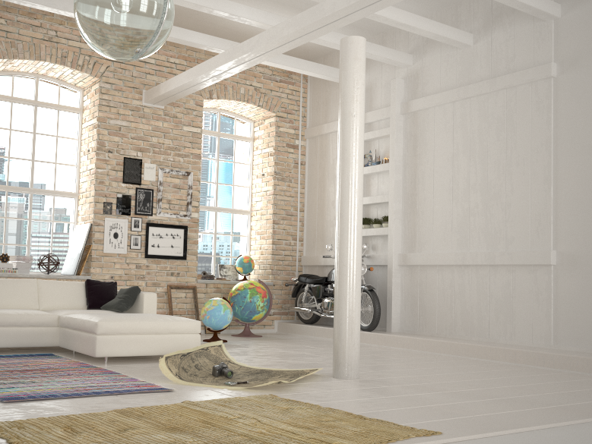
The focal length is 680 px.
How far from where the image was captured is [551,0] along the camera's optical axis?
8574 mm

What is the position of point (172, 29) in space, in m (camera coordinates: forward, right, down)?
(9.09, -1.66, -2.60)

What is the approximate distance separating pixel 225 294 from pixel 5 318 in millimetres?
4536

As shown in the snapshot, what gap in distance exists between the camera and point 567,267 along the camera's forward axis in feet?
26.7

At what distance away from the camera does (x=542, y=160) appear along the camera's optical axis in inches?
334

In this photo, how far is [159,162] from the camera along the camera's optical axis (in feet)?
33.6

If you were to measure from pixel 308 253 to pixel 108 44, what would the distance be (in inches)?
345

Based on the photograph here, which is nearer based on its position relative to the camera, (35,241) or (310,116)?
(35,241)

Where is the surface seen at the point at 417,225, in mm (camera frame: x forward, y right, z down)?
(9929, 1726, 47)

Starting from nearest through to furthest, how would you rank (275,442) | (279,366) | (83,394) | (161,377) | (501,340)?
(275,442)
(83,394)
(161,377)
(279,366)
(501,340)

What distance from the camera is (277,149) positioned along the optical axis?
1164 centimetres

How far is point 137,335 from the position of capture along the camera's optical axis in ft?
21.2

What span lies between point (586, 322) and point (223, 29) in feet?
21.7

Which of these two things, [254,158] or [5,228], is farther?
[254,158]

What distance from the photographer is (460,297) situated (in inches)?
364

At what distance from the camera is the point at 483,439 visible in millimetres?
3946

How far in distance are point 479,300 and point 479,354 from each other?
37.6 inches

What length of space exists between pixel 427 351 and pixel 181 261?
154 inches

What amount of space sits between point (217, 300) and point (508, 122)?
4403 mm

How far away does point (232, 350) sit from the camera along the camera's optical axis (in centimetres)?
815

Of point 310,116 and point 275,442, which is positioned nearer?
point 275,442

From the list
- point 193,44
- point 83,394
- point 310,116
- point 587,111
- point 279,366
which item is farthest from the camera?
point 310,116

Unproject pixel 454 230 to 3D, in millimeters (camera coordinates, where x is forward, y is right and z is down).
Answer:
(9410, 2128, 117)
